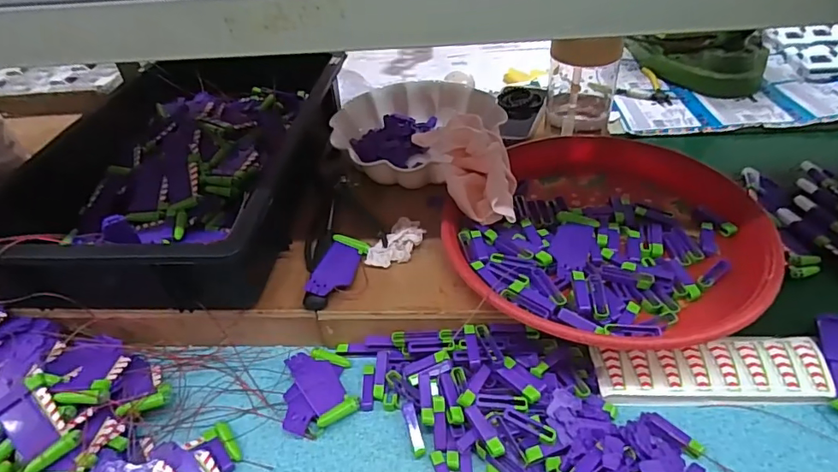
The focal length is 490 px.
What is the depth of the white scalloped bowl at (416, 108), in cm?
65.4
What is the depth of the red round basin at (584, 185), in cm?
52.4
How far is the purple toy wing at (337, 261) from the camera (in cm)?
50.4
